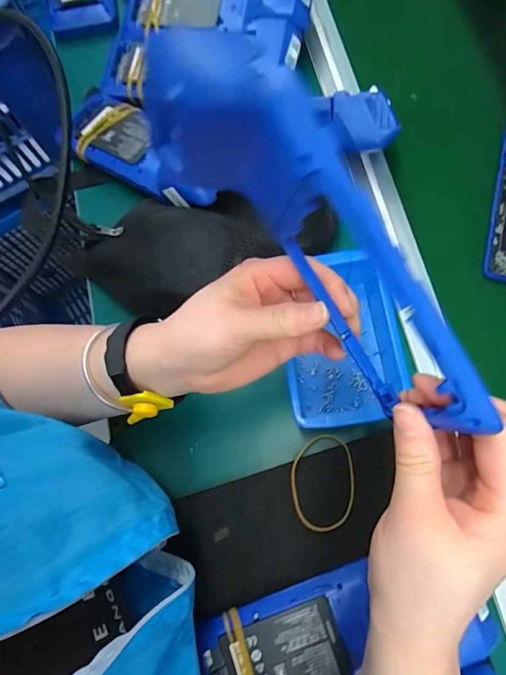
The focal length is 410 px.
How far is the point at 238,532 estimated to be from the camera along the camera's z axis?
0.34 metres

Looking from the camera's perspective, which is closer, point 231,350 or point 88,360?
point 231,350

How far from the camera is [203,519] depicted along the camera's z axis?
1.159 feet

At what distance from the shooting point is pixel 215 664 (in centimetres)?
30.5

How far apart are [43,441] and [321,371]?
0.23 metres

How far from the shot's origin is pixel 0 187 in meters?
0.57

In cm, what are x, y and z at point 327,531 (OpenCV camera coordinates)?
(6.4, 16.6, 33.4)

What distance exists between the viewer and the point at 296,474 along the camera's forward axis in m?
0.36

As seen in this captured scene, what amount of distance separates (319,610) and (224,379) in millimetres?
199

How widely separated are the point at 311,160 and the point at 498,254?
328mm

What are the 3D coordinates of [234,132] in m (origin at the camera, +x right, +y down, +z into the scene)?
(-0.007, -0.084, 0.181)

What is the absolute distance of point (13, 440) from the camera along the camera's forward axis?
0.901ft

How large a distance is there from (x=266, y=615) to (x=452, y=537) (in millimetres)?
209

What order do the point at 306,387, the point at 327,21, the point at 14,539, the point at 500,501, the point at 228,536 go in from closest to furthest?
the point at 500,501
the point at 14,539
the point at 228,536
the point at 306,387
the point at 327,21

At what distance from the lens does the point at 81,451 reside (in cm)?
29.2

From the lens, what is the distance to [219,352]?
0.794 feet

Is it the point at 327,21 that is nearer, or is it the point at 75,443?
the point at 75,443

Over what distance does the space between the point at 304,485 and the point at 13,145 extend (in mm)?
514

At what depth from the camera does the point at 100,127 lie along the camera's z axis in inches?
18.69

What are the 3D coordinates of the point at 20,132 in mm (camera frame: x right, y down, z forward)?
(-268, -234, 526)

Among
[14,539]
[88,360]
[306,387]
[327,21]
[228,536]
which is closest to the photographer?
[14,539]

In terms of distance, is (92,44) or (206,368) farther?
(92,44)

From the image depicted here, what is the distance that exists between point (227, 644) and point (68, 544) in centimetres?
16.2
